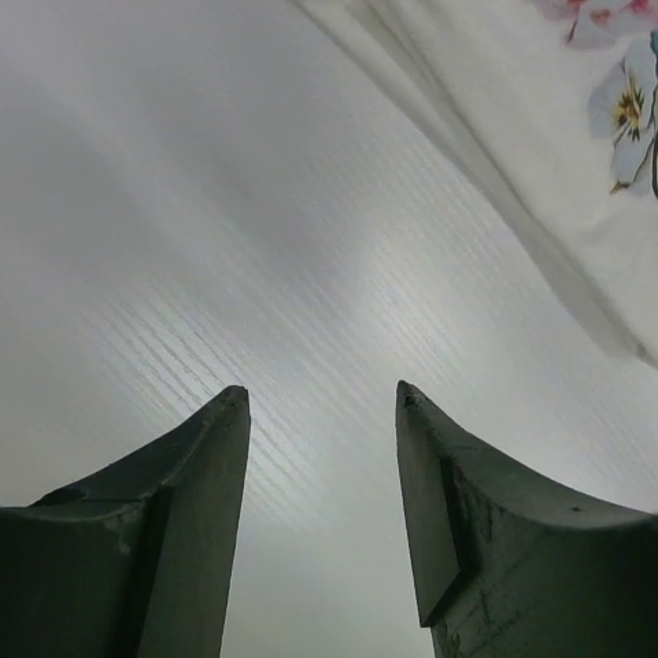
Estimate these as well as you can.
How much left-right adjustment before the fingers are lined up with the cloth at 594,115, in cm? right: 9.5cm
How far in front of the tool tip does the cloth at 594,115 sit along the approach axis, ignoring sideways offset, in cm? 9.6cm
